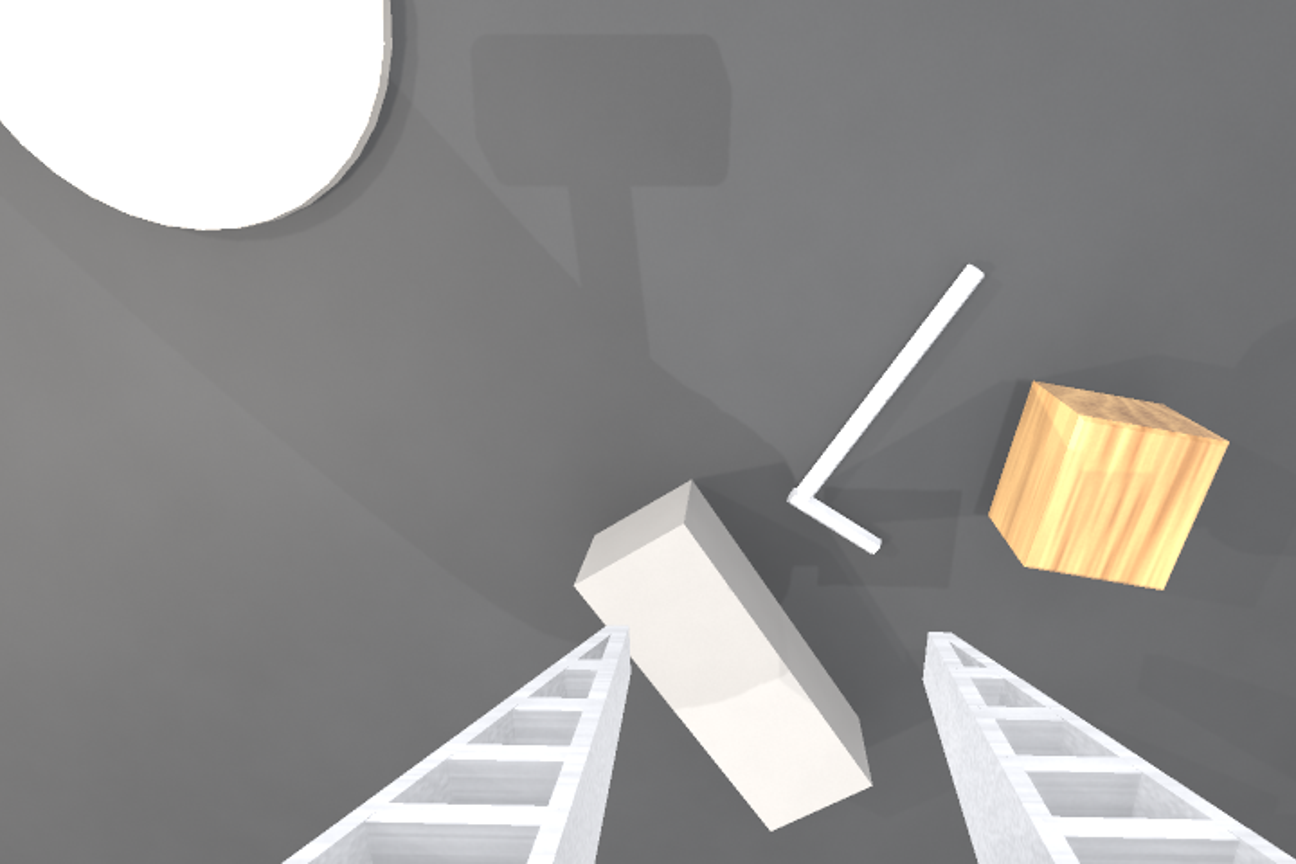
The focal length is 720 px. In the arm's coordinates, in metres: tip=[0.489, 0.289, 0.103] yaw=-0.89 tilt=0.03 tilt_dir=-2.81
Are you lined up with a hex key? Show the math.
Hex key: pixel (872, 409)
Spot straight below the gripper: (770, 537)
Error right in the image ≈ 0.025 m
Error up in the image ≈ 0.040 m
Image right, in the arm's axes = (cos(yaw), sin(yaw)) = (cos(-0.89), sin(-0.89)) = (0.629, -0.777)
Image up, in the arm's axes = (-sin(yaw), cos(yaw)) = (0.777, 0.629)
Move = error right · image right + error up · image up = 0.025 · (0.629, -0.777) + 0.040 · (0.777, 0.629) = (0.047, 0.006) m
Goal = tip + move = (0.489, 0.289) + (0.047, 0.006) = (0.536, 0.295) m
Length of the move = √(0.047² + 0.006²) = 0.047 m
Lined up (within 0.02 m)? 0.047 ≥ 0.02, so no
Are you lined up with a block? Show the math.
Block: pixel (726, 657)
Spot straight below the gripper: (770, 537)
Error right in the image ≈ -0.011 m
Error up in the image ≈ -0.022 m
Image right, in the arm's axes = (cos(yaw), sin(yaw)) = (cos(-0.89), sin(-0.89)) = (0.629, -0.777)
Image up, in the arm's axes = (-sin(yaw), cos(yaw)) = (0.777, 0.629)
Move = error right · image right + error up · image up = -0.011 · (0.629, -0.777) + (-0.022) · (0.777, 0.629) = (-0.024, -0.005) m
Goal = tip + move = (0.489, 0.289) + (-0.024, -0.005) = (0.465, 0.284) m
Length of the move = √((-0.024)² + (-0.005)²) = 0.025 m
Lined up (within 0.02 m)? 0.025 ≥ 0.02, so no
